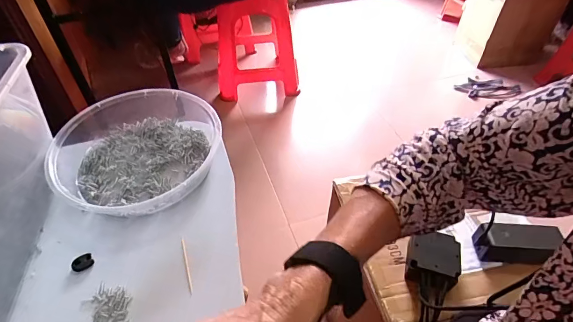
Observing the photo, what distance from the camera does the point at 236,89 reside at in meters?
1.796

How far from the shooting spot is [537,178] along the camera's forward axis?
275mm

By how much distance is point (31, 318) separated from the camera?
0.300 metres

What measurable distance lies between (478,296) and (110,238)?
54.4cm

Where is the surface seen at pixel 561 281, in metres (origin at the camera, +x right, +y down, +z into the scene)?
(0.204, 0.090, 0.259)

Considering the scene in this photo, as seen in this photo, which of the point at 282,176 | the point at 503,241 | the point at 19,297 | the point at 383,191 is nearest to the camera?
the point at 383,191

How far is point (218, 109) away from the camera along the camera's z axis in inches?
73.33

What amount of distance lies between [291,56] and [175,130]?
4.820ft

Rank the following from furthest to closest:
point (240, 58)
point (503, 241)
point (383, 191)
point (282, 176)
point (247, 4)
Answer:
point (240, 58) > point (282, 176) > point (247, 4) > point (503, 241) > point (383, 191)

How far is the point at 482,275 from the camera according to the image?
0.583 m

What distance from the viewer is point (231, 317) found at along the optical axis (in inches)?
8.36

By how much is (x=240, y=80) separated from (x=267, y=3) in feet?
1.301

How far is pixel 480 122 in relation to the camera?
293 mm

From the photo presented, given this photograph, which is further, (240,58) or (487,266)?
(240,58)

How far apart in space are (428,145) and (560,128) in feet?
0.306

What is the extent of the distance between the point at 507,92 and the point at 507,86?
0.042 metres

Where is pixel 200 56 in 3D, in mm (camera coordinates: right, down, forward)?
(-517, -629, 2091)

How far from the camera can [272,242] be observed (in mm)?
1224

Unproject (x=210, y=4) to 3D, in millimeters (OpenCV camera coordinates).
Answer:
(-337, -692, 1541)

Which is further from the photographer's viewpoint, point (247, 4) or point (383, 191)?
point (247, 4)

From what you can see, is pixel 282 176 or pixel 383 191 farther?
pixel 282 176

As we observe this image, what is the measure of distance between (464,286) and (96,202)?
0.560m

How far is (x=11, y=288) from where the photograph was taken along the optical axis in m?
0.309
